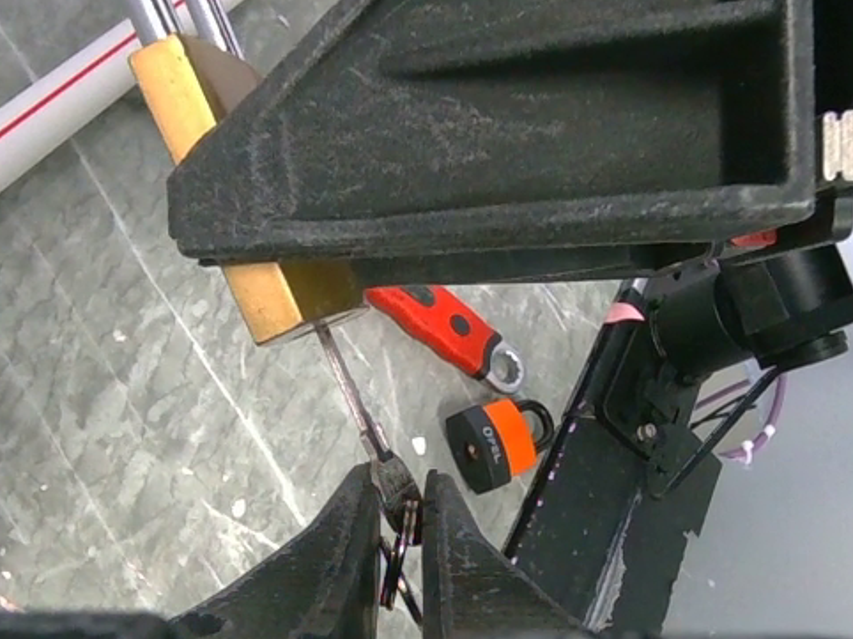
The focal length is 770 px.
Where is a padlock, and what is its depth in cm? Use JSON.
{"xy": [494, 443], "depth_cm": 41.2}
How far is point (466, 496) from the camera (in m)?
0.423
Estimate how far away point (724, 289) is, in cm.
49.0
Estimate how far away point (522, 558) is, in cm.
43.1
